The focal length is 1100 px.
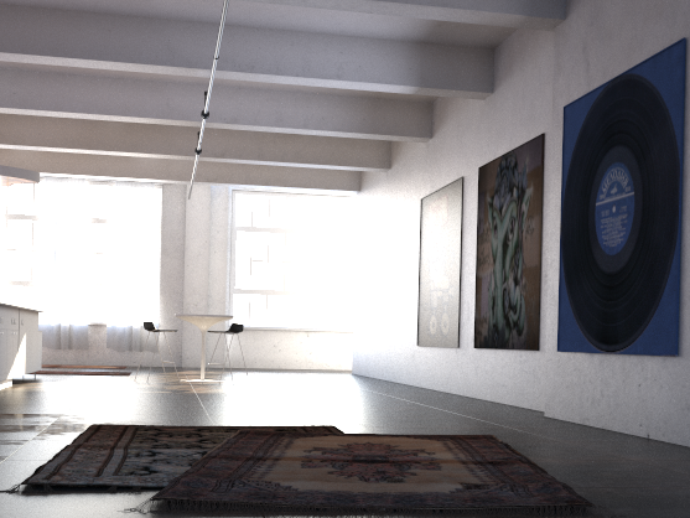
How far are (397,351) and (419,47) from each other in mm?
6036

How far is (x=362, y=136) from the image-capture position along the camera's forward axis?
15437 millimetres

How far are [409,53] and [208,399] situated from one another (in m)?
4.40

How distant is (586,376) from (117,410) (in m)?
3.88

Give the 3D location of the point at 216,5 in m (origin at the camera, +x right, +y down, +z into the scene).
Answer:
(-1.28, -2.53, 11.40)

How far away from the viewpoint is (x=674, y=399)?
23.3ft

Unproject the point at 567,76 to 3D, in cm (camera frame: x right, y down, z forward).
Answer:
(192, -157, 946)

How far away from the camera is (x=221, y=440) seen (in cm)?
650

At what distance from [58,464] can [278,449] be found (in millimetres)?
1319

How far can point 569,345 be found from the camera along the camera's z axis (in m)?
9.06

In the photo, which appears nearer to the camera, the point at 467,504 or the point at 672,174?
the point at 467,504

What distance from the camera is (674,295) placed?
23.5 ft

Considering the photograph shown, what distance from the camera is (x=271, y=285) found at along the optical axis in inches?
931

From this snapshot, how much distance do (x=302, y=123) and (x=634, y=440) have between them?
28.7ft

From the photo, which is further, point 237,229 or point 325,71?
point 237,229

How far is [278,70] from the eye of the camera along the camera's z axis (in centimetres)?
1209

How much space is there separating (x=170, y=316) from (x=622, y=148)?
15990 millimetres

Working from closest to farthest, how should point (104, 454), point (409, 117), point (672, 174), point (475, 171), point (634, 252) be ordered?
point (104, 454), point (672, 174), point (634, 252), point (475, 171), point (409, 117)

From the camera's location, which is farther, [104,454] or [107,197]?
[107,197]

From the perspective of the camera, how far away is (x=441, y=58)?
1240cm

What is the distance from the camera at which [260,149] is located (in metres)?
17.9

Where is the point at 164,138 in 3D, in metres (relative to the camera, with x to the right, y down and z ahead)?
(-2.81, -1.87, 17.63)

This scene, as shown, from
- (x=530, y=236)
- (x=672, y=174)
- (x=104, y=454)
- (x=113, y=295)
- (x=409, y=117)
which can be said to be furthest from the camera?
(x=113, y=295)
